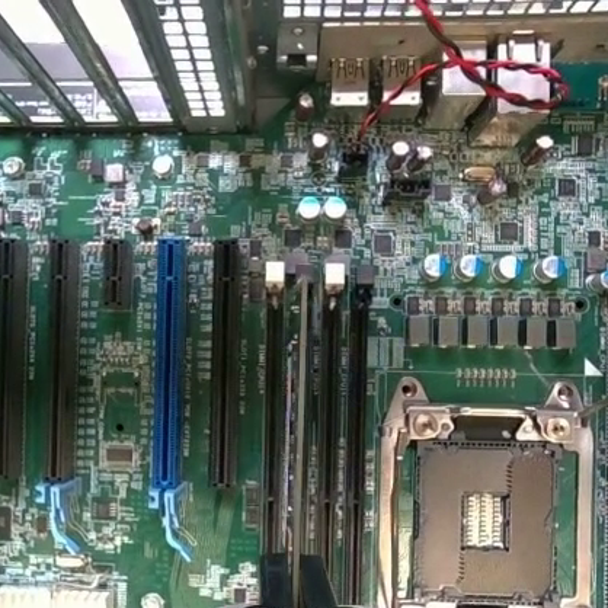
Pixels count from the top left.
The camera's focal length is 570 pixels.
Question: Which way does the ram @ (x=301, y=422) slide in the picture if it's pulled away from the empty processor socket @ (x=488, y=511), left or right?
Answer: left

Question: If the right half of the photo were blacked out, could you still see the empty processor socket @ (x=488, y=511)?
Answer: no

